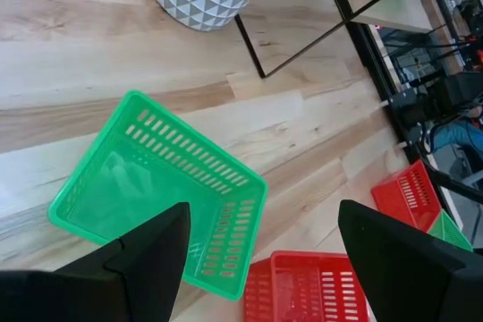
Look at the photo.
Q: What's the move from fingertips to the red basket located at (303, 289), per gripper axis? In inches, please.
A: 2.7 inches to the right, 8.3 inches down and 7.2 inches forward
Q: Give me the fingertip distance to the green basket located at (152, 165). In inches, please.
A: 7.6 inches
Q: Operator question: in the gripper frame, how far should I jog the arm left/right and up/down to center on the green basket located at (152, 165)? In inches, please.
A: 3.7 inches to the left and 1.6 inches down
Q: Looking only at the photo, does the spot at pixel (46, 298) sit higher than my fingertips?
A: no
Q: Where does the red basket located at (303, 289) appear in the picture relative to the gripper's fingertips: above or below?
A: below
